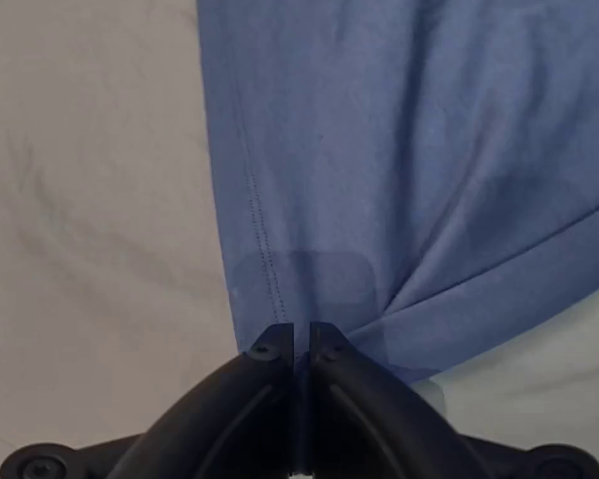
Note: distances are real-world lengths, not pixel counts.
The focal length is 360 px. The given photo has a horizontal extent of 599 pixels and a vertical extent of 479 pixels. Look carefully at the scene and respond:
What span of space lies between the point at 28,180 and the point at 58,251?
81 millimetres

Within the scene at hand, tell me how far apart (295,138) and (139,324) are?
0.407ft

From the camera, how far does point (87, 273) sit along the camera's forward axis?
18.6cm

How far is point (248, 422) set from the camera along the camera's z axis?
75 mm

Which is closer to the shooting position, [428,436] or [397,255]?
[428,436]

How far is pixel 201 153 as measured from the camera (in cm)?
19.4

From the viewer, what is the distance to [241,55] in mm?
201

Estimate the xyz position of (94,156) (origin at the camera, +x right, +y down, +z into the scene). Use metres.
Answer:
(-0.139, -0.051, 0.214)

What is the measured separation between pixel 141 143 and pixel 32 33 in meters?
0.321

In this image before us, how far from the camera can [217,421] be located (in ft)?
0.227

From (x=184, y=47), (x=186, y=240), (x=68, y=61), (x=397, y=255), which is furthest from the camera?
(x=68, y=61)

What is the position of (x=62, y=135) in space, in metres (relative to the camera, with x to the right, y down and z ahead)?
(-0.184, -0.072, 0.231)

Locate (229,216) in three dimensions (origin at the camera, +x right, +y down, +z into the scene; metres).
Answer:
(-0.034, -0.011, 0.173)

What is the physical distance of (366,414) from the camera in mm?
73

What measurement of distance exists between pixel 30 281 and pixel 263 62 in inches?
8.23

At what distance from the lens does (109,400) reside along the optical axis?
0.165m

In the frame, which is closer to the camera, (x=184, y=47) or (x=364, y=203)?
(x=364, y=203)

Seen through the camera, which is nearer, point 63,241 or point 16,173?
point 63,241

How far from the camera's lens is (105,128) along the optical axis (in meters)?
0.221

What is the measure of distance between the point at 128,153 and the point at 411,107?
0.171m

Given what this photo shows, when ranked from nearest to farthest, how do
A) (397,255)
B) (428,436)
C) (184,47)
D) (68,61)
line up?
1. (428,436)
2. (397,255)
3. (184,47)
4. (68,61)

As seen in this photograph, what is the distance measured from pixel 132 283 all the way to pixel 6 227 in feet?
0.467

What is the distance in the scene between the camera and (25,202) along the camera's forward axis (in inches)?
8.59
